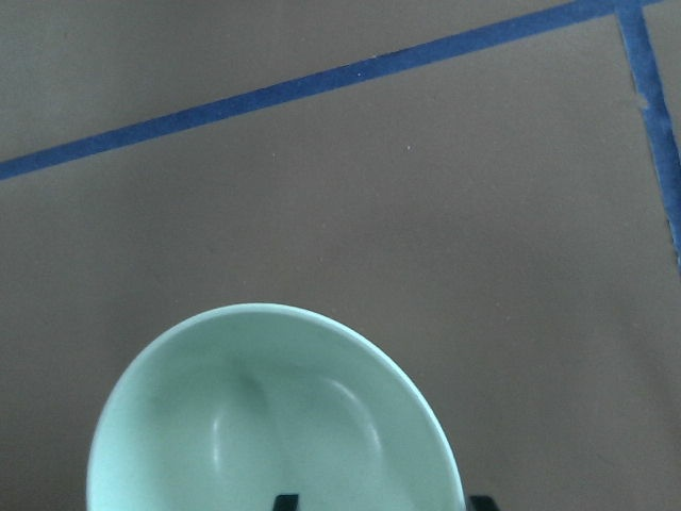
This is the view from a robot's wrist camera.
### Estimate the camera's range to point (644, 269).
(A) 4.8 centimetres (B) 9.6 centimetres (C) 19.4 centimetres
(C) 19.4 centimetres

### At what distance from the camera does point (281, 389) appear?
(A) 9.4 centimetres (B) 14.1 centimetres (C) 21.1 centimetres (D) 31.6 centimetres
(C) 21.1 centimetres

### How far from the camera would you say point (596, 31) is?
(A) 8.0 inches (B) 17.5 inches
(A) 8.0 inches

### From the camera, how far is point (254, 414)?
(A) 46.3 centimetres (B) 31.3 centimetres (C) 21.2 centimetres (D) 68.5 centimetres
(C) 21.2 centimetres

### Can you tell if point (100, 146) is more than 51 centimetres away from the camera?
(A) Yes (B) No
(B) No

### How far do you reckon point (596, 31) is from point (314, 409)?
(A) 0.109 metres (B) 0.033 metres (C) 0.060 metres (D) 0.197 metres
(D) 0.197 metres

